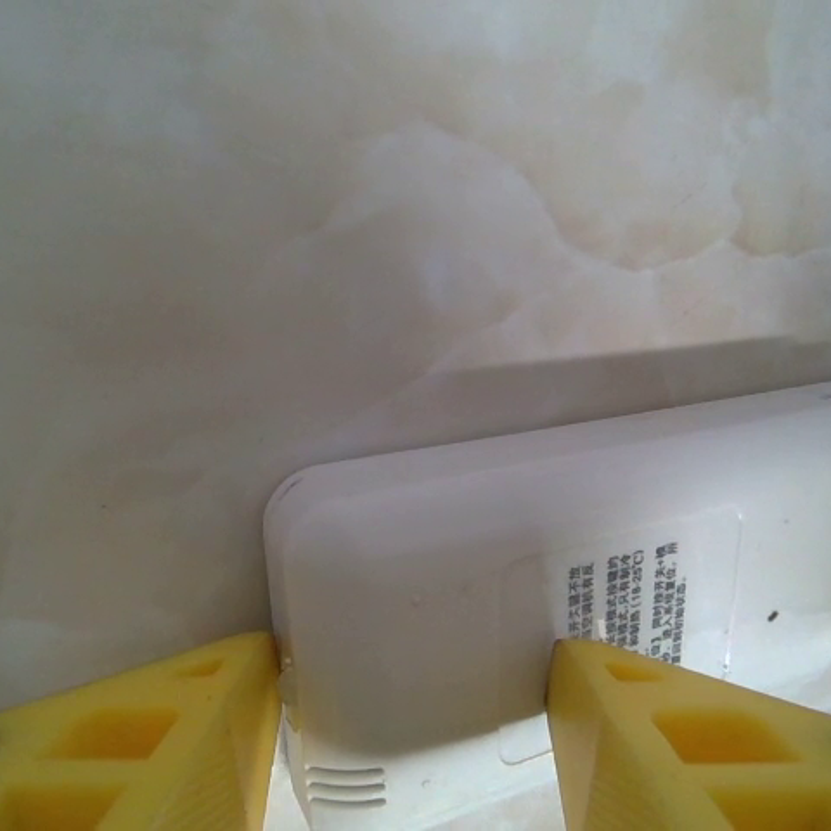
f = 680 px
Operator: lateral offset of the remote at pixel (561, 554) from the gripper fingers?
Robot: 1.9 cm right.
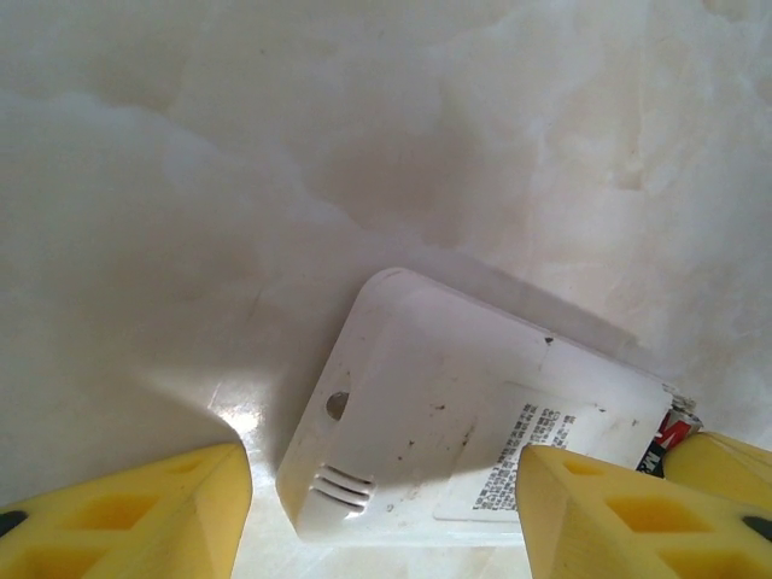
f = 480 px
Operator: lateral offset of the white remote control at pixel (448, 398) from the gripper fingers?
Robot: 1.2 cm right.
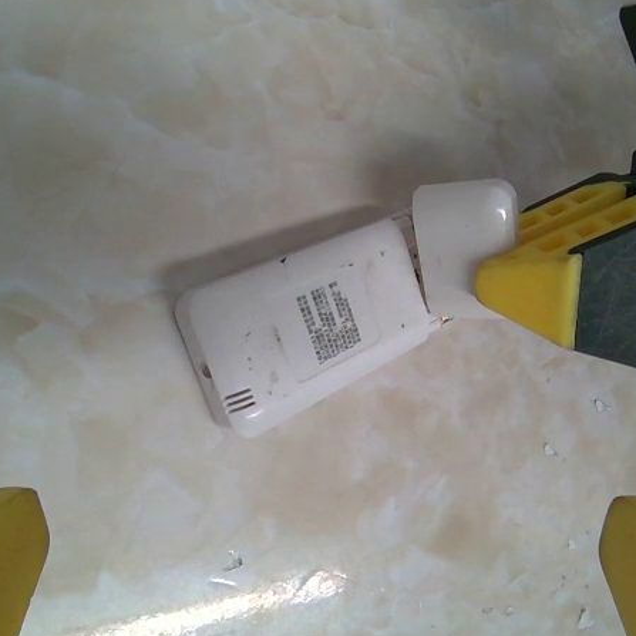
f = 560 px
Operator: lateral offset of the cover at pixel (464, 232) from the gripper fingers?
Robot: 5.1 cm right.
